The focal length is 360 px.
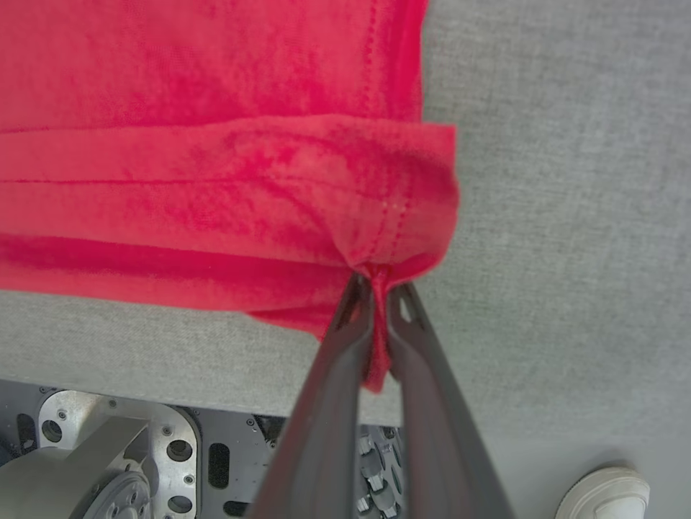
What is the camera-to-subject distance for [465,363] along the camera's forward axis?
0.431 ft

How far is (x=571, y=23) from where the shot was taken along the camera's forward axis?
0.094m

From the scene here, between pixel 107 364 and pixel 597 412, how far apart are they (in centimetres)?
20.1

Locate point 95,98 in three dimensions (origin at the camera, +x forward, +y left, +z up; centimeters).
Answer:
(11.0, 7.6, 4.9)

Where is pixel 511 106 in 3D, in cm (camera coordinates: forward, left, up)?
(10.1, -5.0, 4.6)

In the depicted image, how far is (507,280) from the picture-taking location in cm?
11.8

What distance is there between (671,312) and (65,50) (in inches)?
8.67

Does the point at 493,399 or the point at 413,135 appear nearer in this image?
the point at 413,135

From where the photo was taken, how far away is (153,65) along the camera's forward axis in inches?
4.15

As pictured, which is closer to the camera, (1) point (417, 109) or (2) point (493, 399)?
(1) point (417, 109)

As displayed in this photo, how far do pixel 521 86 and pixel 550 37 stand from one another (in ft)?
0.050

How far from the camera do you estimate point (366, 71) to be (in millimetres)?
100

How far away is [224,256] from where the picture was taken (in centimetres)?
12.4

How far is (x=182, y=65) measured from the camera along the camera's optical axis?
105mm

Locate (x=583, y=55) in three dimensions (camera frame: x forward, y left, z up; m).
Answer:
(0.096, -0.070, 0.060)

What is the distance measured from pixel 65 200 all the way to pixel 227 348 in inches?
2.86

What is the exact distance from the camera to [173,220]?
11.7 cm

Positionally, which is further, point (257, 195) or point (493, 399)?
point (493, 399)

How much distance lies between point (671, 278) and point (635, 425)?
0.232ft

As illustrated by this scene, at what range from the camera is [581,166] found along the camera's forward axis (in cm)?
10.5

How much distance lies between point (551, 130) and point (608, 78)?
0.022m
